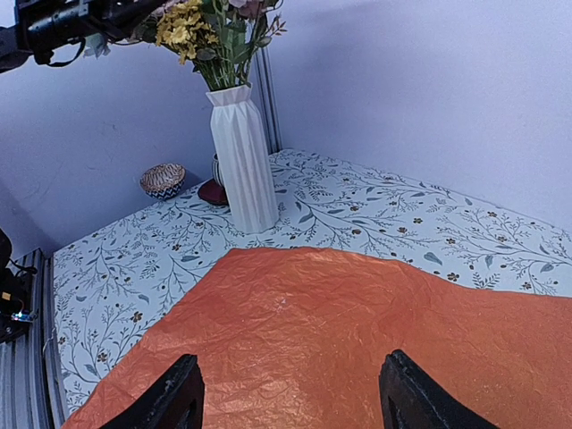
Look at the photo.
(1) distance camera the surface at [485, 172]
I need it in mm.
Solution: 470 millimeters
(2) Work out which of the surface at [167, 159] and the surface at [66, 84] is closer to the camera.
Solution: The surface at [66, 84]
(3) The surface at [292, 81] is how far from the camera in mm?
Solution: 765 millimeters
(4) Is the distance from the camera to the surface at [186, 297] greater than the distance to the surface at [296, 32]?
Solution: No
(5) Find the depth of the surface at [275, 62]. I need it in mm.
Solution: 779 millimeters
